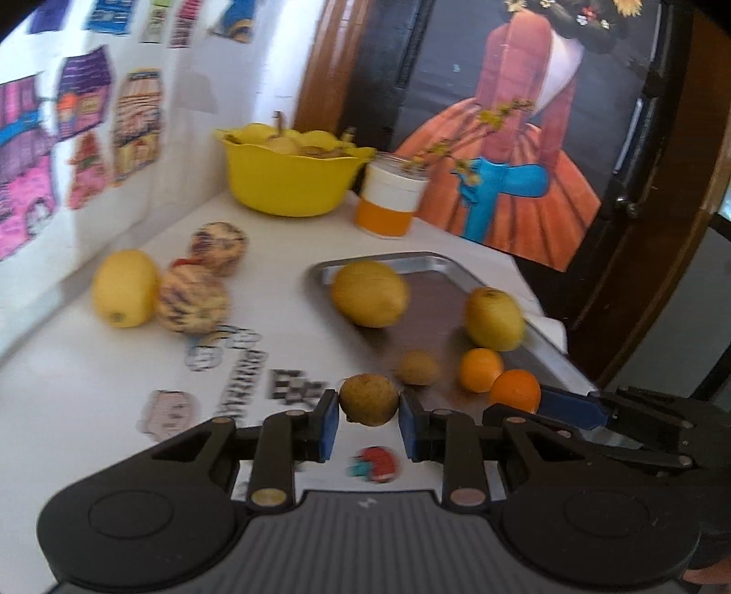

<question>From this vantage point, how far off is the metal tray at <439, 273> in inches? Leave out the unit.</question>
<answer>15.9</answer>
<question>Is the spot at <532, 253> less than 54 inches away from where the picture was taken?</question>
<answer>yes</answer>
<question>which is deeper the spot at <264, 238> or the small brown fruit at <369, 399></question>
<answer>spot at <264, 238></answer>
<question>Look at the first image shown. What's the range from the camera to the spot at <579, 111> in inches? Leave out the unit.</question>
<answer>23.7</answer>
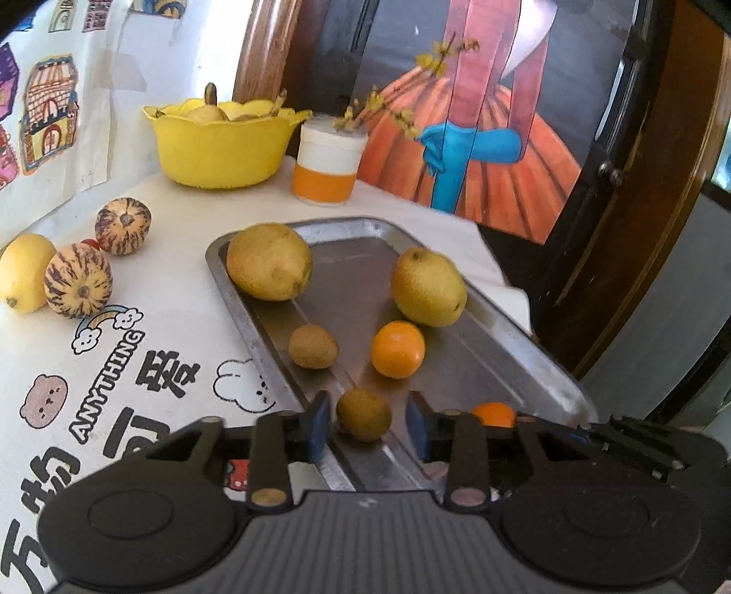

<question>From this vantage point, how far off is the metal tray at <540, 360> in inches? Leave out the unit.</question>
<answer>9.7</answer>
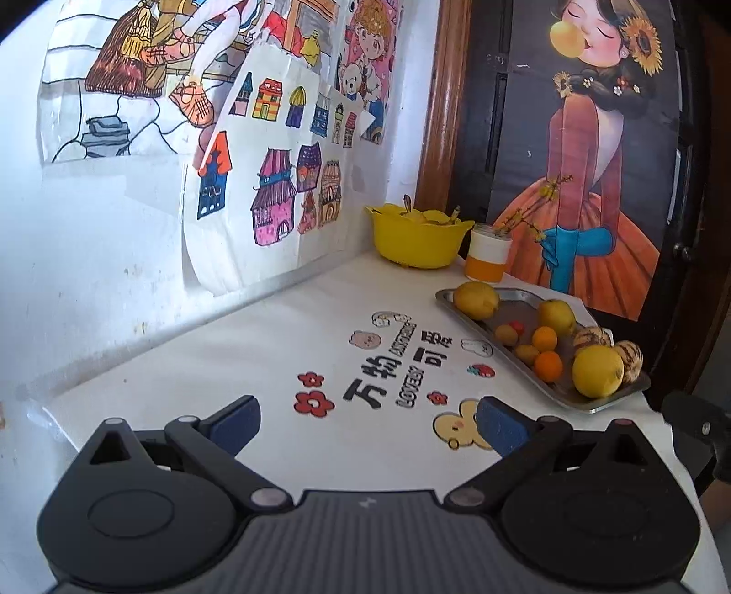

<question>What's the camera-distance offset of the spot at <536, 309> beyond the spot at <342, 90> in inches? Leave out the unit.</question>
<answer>3.8</answer>
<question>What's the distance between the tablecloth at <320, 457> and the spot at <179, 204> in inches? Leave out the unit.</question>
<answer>8.9</answer>
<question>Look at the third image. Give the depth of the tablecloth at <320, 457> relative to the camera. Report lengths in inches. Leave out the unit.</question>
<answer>8.0</answer>
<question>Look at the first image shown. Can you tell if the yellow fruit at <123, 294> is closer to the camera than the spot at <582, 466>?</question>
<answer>no</answer>
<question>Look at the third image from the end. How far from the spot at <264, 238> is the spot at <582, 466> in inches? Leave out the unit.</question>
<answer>14.6</answer>
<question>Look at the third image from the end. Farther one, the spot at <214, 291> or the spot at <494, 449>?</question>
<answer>spot at <214, 291></answer>
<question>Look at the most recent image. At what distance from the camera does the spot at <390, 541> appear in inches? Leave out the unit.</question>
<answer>1.8</answer>
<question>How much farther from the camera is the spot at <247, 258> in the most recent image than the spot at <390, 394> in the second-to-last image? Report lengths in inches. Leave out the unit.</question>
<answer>5.3</answer>
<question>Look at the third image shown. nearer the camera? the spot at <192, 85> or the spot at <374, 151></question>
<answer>spot at <192, 85></answer>
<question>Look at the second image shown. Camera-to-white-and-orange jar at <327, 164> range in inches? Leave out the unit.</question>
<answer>14.4</answer>
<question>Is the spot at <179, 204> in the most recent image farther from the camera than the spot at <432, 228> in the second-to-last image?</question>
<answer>no</answer>
